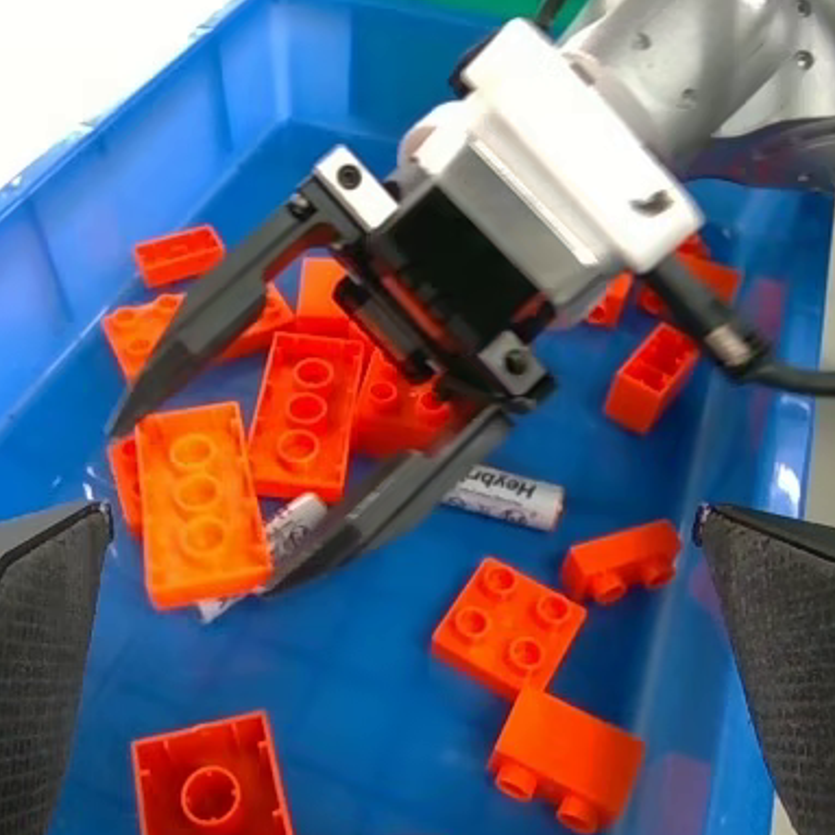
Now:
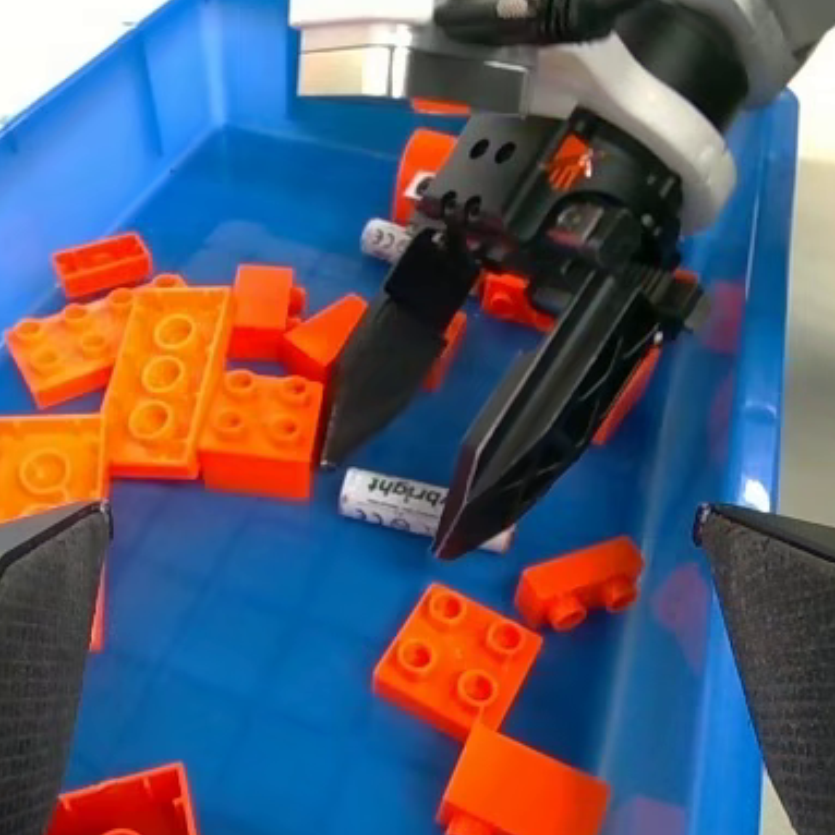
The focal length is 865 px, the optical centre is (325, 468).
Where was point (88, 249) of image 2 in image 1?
[166, 241]
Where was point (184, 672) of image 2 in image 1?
[260, 632]
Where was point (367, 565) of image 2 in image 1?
[426, 540]
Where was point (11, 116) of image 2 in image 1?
[100, 120]
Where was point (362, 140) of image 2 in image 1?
hidden
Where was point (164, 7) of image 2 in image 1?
[237, 10]
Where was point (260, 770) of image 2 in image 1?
[330, 720]
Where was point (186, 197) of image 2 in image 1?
[254, 190]
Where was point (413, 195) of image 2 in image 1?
moved
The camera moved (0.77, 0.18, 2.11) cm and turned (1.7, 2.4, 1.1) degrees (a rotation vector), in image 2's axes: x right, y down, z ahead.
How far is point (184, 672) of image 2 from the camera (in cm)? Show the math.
Same point in image 1: (260, 632)
Lens distortion: small
With the camera's turn undone = (260, 632) rotated by (-1.7, -2.4, -1.1) degrees = (226, 661)
Parallax in x = 226 - 184 = 42 px
Pixels from centre = 226 - 325 = -99 px
Depth = (focal length * move right - pixels from centre * move ahead) / parallax = (865 * 0.77 - (-99) * 2.11) / 42 = (666.05 - (-208.89)) / 42 = 874.94 / 42 = 20.8 cm
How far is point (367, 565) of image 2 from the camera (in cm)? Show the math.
Same point in image 1: (426, 540)
Lens distortion: small
With the camera's turn undone = (426, 540) rotated by (-1.7, -2.4, -1.1) degrees = (391, 564)
Parallax in x = 391 - 367 = 24 px
Pixels from centre = 391 - 325 = 66 px
Depth = (focal length * move right - pixels from centre * move ahead) / parallax = (865 * 0.77 - 66 * 2.11) / 24 = (666.05 - 139.26) / 24 = 526.79 / 24 = 21.9 cm
